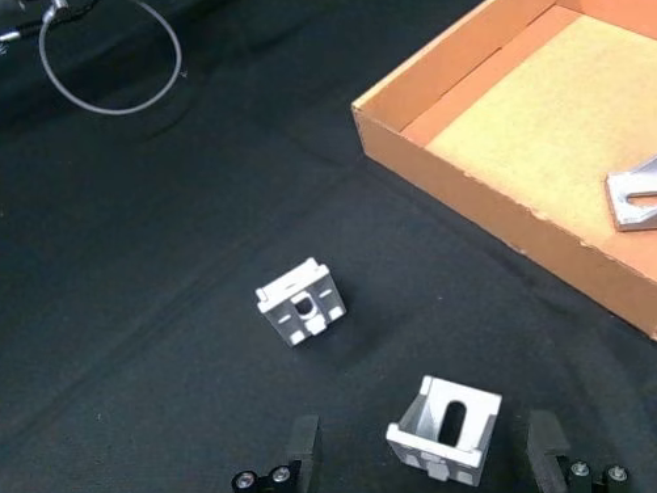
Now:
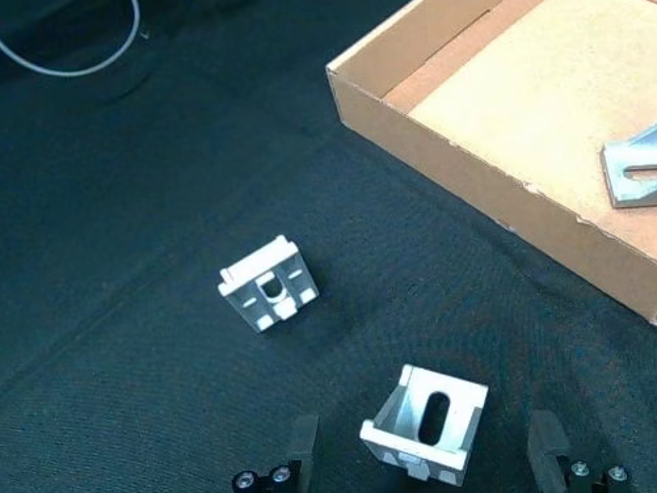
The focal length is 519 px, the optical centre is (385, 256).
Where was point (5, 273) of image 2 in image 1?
[61, 292]
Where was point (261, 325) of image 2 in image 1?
[294, 340]
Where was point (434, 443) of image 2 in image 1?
[453, 445]
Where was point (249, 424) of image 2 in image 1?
[284, 429]
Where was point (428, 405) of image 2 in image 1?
[446, 412]
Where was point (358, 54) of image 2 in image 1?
[381, 92]
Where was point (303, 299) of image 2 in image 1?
[332, 316]
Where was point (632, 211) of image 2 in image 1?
[634, 234]
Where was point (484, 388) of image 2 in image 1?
[498, 398]
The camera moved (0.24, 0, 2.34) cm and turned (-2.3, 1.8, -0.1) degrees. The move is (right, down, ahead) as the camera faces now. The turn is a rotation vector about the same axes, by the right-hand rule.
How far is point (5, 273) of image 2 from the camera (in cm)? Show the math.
Match in image 1: (61, 292)
Lens distortion: small
Without the rotation = (61, 292) rotated by (2.3, -1.8, 0.1) degrees = (39, 271)
Parallax in x = 39 − 5 = 34 px
Pixels from centre = 39 − 385 = -346 px
Depth = (focal length × move right − pixels from centre × move ahead) ÷ parallax = (519 × 0.24 − (-346) × 2.34) ÷ 34 = (124.56 − (-809.64)) ÷ 34 = 934.2 ÷ 34 = 27.5 cm
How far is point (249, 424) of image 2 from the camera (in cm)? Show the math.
Match in image 1: (284, 429)
Lens distortion: small
Without the rotation = (284, 429) rotated by (2.3, -1.8, 0.1) degrees = (268, 407)
Parallax in x = 268 − 249 = 19 px
Pixels from centre = 268 − 385 = -117 px
Depth = (focal length × move right − pixels from centre × move ahead) ÷ parallax = (519 × 0.24 − (-117) × 2.34) ÷ 19 = (124.56 − (-273.78)) ÷ 19 = 398.34 ÷ 19 = 21.0 cm
